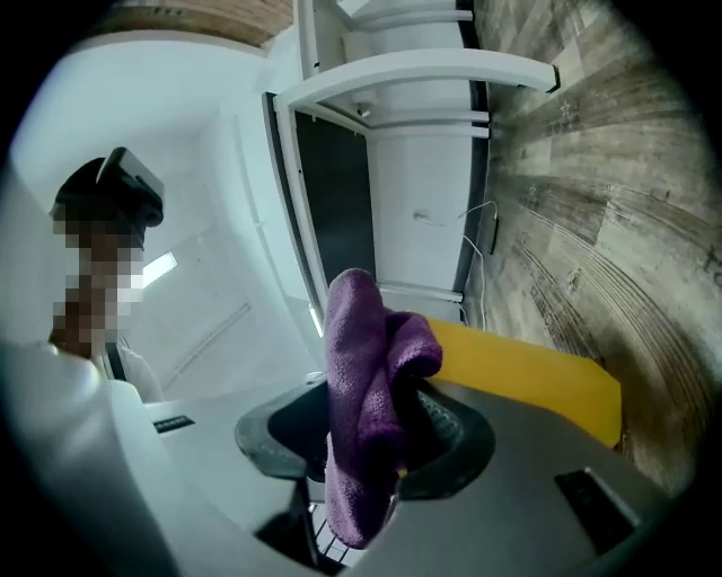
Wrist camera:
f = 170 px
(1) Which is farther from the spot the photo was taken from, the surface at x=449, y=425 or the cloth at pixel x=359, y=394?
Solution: the cloth at pixel x=359, y=394
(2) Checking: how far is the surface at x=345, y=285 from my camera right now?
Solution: approximately 0.109m
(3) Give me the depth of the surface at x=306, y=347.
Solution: approximately 2.809m
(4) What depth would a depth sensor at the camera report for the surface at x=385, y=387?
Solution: approximately 0.082m
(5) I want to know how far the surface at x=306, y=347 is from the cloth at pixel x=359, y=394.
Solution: approximately 3.072m
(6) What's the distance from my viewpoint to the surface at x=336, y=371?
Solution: approximately 0.085m
